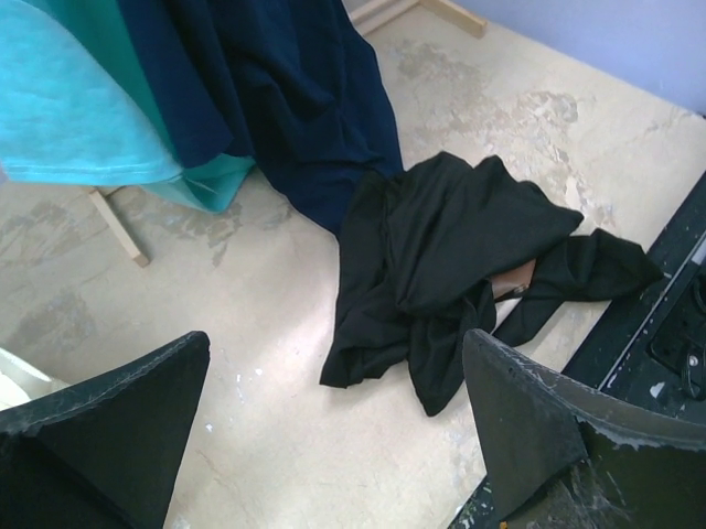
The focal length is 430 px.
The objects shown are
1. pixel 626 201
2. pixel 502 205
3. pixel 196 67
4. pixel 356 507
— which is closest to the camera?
pixel 196 67

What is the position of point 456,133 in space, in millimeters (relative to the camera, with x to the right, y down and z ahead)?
(133, -183, 582)

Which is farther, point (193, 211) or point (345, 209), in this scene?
point (193, 211)

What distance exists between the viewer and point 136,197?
56.6 cm

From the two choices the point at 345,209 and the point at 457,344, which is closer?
the point at 457,344

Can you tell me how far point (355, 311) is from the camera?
16.90 inches

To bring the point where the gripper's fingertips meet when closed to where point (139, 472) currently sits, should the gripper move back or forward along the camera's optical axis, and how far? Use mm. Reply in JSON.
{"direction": "back", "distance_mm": 48}

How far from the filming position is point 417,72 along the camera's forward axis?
2.102 ft

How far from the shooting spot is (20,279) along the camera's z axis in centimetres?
52.1

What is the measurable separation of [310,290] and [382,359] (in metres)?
0.124

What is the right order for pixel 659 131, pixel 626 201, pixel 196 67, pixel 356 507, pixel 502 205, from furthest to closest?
pixel 659 131 → pixel 626 201 → pixel 502 205 → pixel 356 507 → pixel 196 67

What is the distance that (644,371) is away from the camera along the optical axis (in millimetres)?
424

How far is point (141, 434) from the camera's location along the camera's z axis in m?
0.101

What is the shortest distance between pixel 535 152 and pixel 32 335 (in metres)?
0.651

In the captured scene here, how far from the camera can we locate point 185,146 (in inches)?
12.41

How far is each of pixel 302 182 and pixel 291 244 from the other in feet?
0.251

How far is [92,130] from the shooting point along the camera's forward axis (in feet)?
0.926

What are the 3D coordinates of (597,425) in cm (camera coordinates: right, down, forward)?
(3.9, 2.6, 6.9)

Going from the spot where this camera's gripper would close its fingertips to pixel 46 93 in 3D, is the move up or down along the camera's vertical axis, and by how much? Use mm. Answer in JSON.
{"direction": "up", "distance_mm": 131}

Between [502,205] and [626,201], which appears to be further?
[626,201]

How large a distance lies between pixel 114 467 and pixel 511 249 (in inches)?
15.32

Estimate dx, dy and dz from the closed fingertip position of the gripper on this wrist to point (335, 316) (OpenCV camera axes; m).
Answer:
(-0.016, 0.027, 0.309)

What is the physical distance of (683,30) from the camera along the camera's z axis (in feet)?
1.820

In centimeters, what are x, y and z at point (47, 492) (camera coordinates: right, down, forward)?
(-5.2, 3.7, 7.1)

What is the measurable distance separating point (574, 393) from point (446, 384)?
12.56 inches

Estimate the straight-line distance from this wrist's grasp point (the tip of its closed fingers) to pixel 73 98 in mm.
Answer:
243

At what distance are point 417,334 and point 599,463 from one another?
34.4 centimetres
